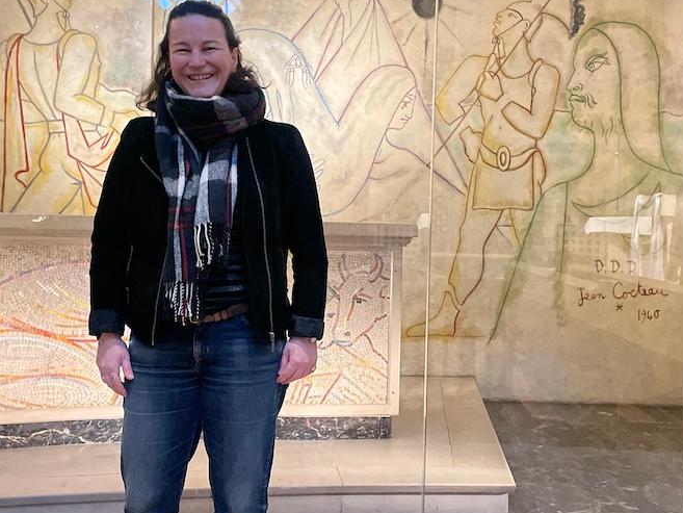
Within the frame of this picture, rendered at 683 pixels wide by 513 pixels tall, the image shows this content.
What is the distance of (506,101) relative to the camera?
2123mm

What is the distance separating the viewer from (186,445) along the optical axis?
122 centimetres

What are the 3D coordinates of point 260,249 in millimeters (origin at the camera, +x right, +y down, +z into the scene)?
(-152, -14, 1160)

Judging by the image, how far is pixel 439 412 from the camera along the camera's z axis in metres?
2.13

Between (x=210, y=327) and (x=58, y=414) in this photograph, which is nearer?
(x=210, y=327)

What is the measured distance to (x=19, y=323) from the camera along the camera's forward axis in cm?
202

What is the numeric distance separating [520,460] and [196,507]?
3.55 feet

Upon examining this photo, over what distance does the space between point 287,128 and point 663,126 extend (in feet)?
4.88

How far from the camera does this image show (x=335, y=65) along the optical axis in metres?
2.12

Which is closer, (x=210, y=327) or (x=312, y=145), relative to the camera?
(x=210, y=327)

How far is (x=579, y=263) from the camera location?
2.14 meters

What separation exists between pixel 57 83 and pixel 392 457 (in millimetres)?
1715

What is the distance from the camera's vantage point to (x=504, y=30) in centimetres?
211

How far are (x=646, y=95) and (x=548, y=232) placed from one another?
1.88 feet

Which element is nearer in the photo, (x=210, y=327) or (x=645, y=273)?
(x=210, y=327)

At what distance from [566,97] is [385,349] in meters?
1.06

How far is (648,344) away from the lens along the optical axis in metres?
2.15

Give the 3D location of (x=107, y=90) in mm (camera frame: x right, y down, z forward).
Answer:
(-817, -582, 2167)

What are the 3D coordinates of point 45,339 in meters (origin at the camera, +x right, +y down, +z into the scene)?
(-0.97, 0.27, 2.04)

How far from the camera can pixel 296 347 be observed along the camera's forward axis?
121 centimetres

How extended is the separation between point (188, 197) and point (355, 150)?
3.47 feet
